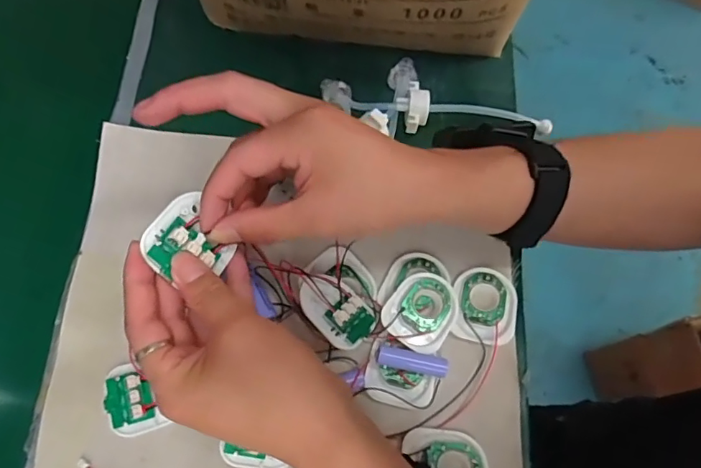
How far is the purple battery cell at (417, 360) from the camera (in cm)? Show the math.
Edges: (377, 352), (448, 370)
Physical span ≈ 5.2 cm
Span in pixels = √((448 − 377)² + (370 − 352)²) = 73 px
Focal length ≈ 520 px
Depth = focal length × physical span ÷ span in pixels = 520 × 5.2 ÷ 73 = 37.0 cm
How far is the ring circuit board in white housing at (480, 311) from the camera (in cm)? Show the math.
Edges: (485, 267), (485, 344)
Physical span ≈ 5.7 cm
Span in pixels = 344 − 267 = 77 px
Depth = focal length × physical span ÷ span in pixels = 520 × 5.7 ÷ 77 = 38.5 cm
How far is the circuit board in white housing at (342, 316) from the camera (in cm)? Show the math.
Edges: (303, 278), (364, 339)
Physical span ≈ 6.0 cm
Span in pixels = √((364 − 303)² + (339 − 278)²) = 86 px
Depth = focal length × physical span ÷ span in pixels = 520 × 6.0 ÷ 86 = 36.3 cm
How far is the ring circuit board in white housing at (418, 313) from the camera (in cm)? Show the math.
Edges: (442, 278), (401, 342)
Physical span ≈ 5.6 cm
Span in pixels = √((442 − 401)² + (342 − 278)²) = 76 px
Depth = focal length × physical span ÷ span in pixels = 520 × 5.6 ÷ 76 = 38.3 cm
